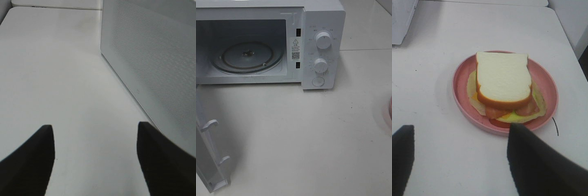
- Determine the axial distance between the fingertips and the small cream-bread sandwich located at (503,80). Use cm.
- ~27.5 centimetres
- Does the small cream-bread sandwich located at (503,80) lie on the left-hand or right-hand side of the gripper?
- right
